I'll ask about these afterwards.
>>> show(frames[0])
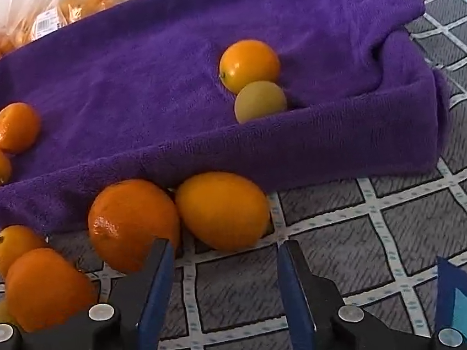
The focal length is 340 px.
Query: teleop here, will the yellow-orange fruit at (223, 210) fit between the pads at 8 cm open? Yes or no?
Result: Yes.
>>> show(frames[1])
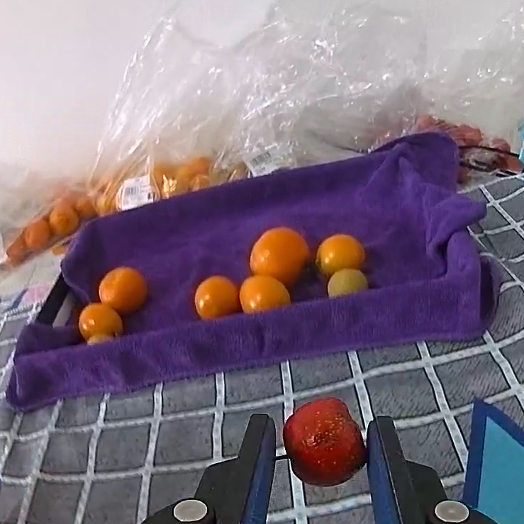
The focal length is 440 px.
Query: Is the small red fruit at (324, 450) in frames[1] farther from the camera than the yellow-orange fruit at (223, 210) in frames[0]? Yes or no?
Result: No.
